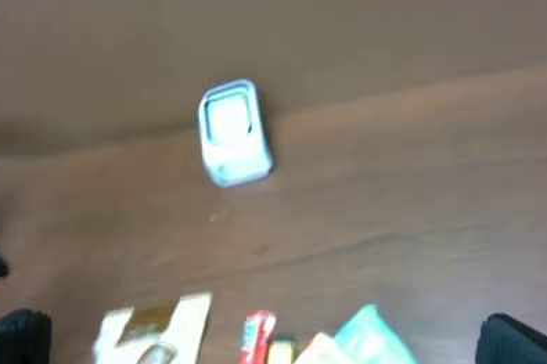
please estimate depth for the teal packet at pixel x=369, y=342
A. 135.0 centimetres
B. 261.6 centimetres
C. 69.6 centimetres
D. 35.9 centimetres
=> D. 35.9 centimetres
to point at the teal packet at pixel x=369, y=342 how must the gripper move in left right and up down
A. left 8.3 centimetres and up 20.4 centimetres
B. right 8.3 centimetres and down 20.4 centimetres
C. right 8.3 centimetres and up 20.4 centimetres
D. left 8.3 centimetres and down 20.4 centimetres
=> B. right 8.3 centimetres and down 20.4 centimetres
